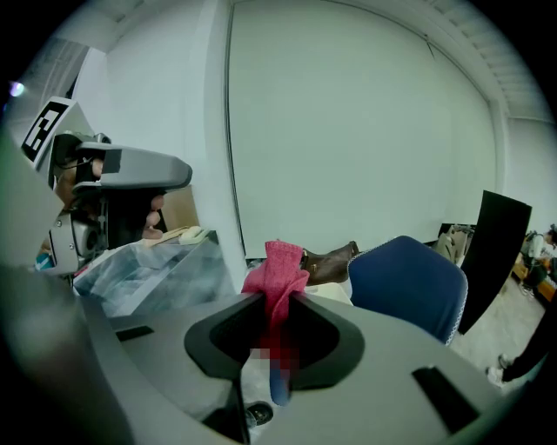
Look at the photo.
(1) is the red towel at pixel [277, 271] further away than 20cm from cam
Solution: no
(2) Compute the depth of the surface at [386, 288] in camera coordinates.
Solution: About 33.7cm.
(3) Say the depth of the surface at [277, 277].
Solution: It's roughly 9.9cm from the lens.
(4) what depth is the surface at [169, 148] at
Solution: The depth is 44.2cm.
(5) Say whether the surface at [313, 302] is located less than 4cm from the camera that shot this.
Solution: no
